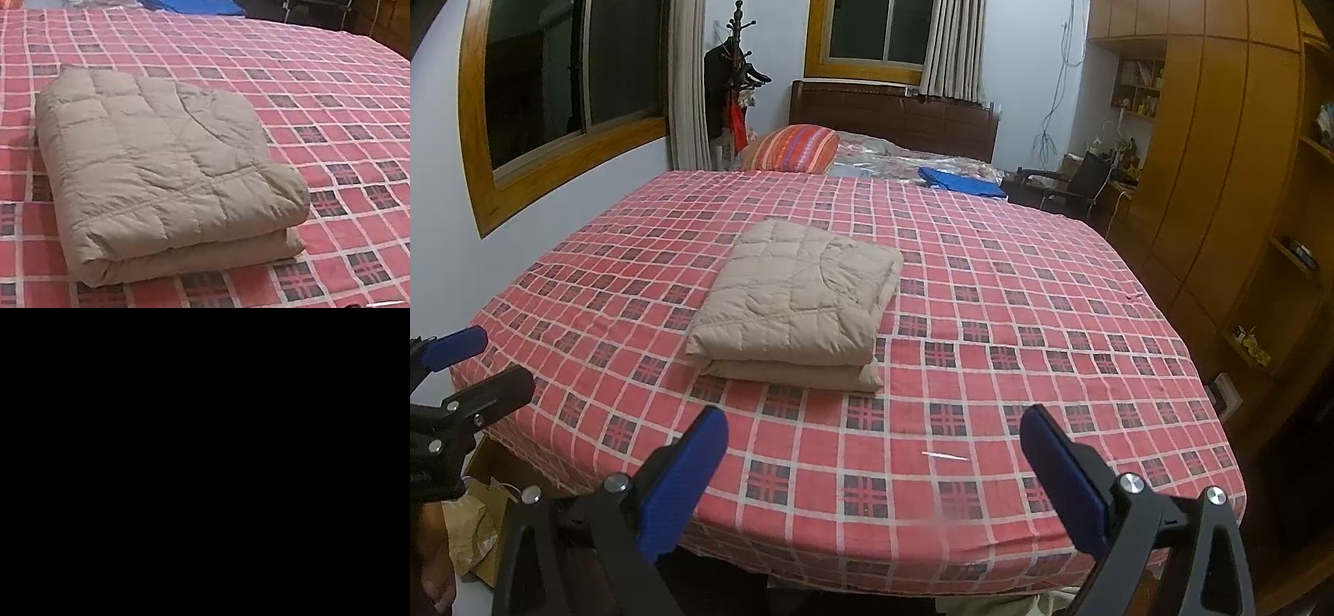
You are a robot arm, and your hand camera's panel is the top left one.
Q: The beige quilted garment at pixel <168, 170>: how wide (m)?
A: ~0.216m
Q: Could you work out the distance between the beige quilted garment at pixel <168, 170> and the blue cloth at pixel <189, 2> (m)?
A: ~1.842m
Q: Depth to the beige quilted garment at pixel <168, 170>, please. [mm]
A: ~404mm
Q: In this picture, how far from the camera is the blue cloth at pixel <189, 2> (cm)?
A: ~203.5cm
